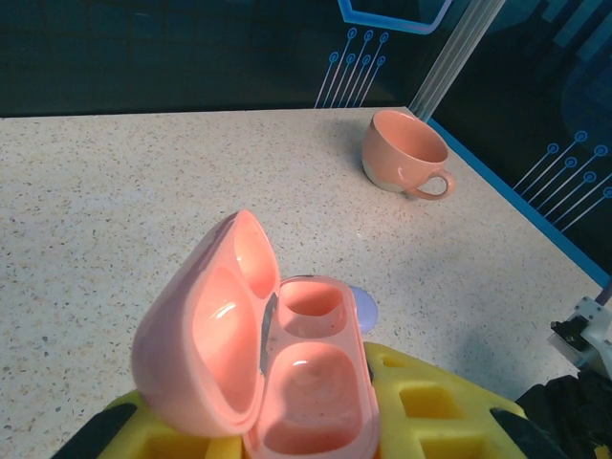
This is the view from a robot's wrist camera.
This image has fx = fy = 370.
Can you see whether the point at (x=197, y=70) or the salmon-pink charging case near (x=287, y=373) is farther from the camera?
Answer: My answer is the point at (x=197, y=70).
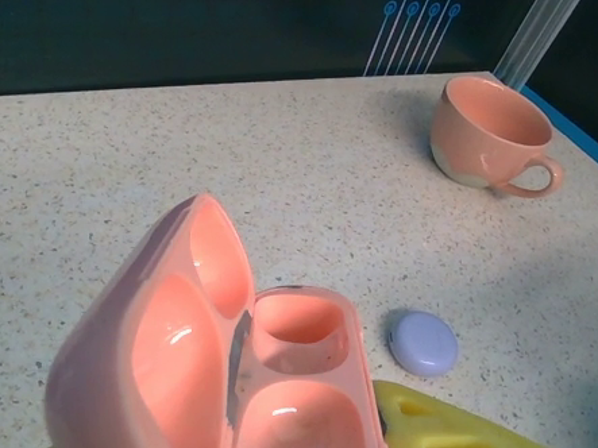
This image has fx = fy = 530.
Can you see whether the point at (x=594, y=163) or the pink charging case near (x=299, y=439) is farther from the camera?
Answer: My answer is the point at (x=594, y=163).
